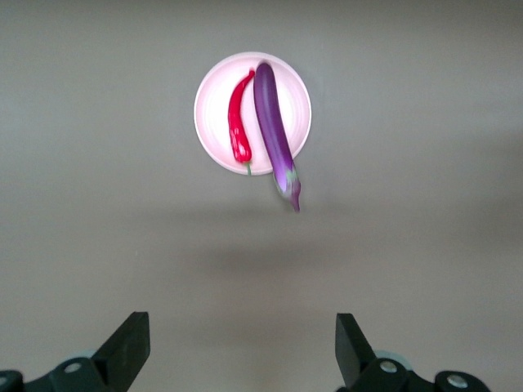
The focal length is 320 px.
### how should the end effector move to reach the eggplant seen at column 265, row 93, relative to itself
13 millimetres right, 199 millimetres up, 353 millimetres forward.

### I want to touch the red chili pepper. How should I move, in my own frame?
27 millimetres left, 108 millimetres up, 385 millimetres forward.

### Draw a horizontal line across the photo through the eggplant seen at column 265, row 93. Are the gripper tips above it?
No.

